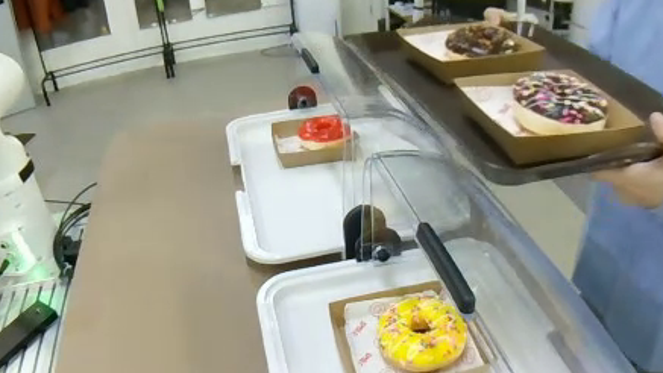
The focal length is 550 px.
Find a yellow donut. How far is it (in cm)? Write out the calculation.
Pixel: (421, 332)
Endpoints: (378, 335), (466, 335)
Apparent span = 466 − 378 = 88 px
True span ≈ 9.1 cm
Depth = focal length × true span / apparent span = 550 × 9.1 / 88 = 56.9 cm
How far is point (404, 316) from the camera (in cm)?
57.2
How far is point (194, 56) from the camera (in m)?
3.977
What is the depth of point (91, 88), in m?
3.870
